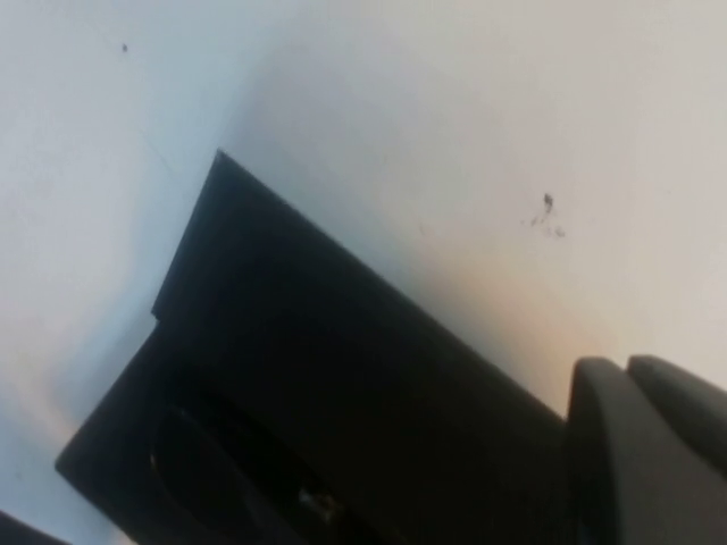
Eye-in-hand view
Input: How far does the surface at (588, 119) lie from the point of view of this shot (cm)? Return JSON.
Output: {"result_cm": 25.4}
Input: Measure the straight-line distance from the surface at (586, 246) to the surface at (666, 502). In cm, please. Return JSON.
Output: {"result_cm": 18.4}
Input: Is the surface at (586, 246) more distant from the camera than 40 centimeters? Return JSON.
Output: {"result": false}
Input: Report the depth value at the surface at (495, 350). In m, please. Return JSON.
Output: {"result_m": 0.254}
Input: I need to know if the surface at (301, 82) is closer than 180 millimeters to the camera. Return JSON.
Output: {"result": false}
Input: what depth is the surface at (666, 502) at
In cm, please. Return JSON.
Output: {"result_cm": 7.6}
